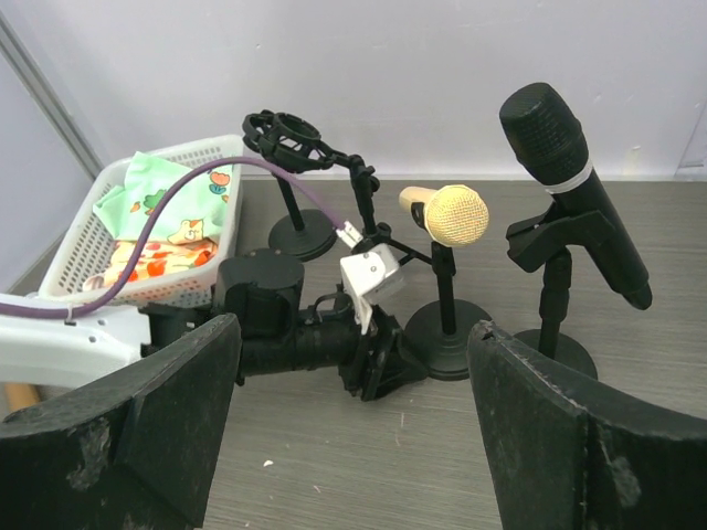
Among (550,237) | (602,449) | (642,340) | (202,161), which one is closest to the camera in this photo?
(602,449)

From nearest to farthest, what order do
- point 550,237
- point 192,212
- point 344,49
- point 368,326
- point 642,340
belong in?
point 550,237 < point 368,326 < point 642,340 < point 344,49 < point 192,212

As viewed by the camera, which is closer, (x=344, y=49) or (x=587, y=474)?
(x=587, y=474)

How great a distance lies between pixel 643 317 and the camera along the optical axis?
21.55 inches

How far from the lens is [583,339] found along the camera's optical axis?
0.543 metres

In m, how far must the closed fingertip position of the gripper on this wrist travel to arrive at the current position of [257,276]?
0.250

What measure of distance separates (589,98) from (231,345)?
70.6 centimetres

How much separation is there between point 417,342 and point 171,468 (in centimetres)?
48.5

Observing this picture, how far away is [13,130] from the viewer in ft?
2.957

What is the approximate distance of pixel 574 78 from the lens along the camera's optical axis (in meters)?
0.666

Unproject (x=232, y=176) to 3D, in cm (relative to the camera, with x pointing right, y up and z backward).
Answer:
(-18.8, 13.9, -74.9)

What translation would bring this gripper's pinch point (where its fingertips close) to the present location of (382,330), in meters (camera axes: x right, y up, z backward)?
(0.028, -0.042, -0.301)

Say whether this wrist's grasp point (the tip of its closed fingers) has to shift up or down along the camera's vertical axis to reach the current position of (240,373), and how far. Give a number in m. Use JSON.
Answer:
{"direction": "down", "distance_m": 0.077}

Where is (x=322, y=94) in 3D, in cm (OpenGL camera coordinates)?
(-5.2, 28.3, -79.4)

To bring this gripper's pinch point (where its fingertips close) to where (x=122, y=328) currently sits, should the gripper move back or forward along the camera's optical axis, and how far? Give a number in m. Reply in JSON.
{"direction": "forward", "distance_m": 0.229}

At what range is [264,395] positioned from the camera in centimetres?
57.8

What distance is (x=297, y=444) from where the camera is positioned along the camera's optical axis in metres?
0.526

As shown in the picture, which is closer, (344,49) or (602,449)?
(602,449)

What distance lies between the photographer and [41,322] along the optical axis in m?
0.347

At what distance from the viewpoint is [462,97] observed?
733 millimetres

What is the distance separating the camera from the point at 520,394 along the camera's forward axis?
0.099 m

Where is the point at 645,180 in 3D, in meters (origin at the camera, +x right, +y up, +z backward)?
(0.452, 0.131, -0.728)

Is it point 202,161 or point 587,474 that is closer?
point 587,474

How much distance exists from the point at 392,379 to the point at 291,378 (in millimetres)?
151

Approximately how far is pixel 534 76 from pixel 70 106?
878mm

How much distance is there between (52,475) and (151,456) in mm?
30

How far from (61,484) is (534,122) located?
0.990 feet
